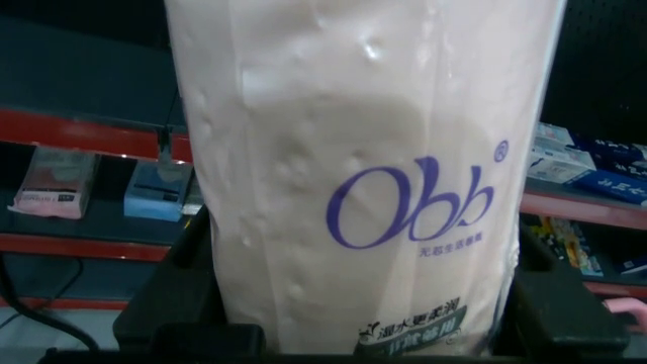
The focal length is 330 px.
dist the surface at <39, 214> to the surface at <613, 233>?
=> 1600 mm
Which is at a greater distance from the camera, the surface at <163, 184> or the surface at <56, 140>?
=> the surface at <163, 184>
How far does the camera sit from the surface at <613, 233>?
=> 1092 mm
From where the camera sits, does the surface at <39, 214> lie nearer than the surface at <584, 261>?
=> yes
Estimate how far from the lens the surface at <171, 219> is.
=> 751 mm
